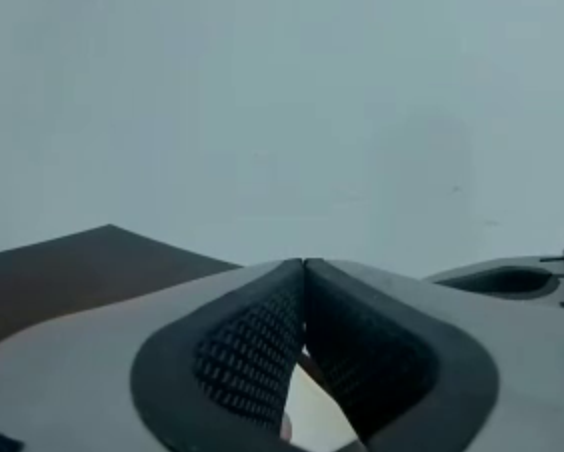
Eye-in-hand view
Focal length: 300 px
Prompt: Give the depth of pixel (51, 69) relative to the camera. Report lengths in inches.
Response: The depth is 38.8 inches.

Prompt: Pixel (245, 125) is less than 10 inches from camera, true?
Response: No

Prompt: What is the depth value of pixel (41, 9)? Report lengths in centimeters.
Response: Maybe 88.9 centimeters.

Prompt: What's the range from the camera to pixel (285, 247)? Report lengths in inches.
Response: Somewhere near 37.2 inches.

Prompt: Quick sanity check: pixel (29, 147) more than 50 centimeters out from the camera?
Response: Yes

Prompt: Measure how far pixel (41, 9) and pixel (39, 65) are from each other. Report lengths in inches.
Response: ~9.9 inches

